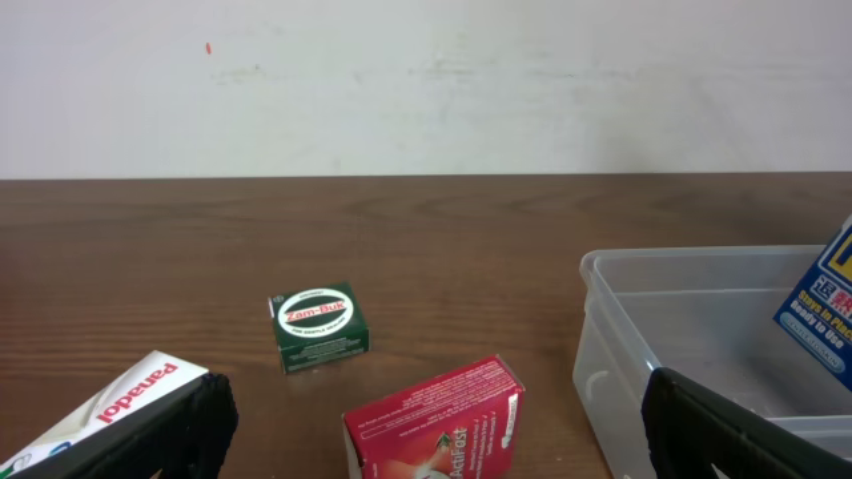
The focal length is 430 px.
Set the gripper width for the green box at (321, 327): how wide is it in centimeters? Roughly is fine.
Answer: That'd be about 6 cm.
The green box at (321, 327) is how far from the camera in centimeters? Roughly is fine.
Answer: Looks like 31 cm.
From this vantage point, how far off is the red box at (435, 433) in centimeters? Roughly is fine.
Answer: It's about 20 cm away.
Straight-line distance, the green box at (321, 327) to the container at (682, 304) in centimeters? Roughly is fine.
Answer: ~25 cm
Please report the distance between the lens and the container at (682, 304). Report lengths in centimeters. Roughly is fine.
Answer: About 29 cm from the camera.
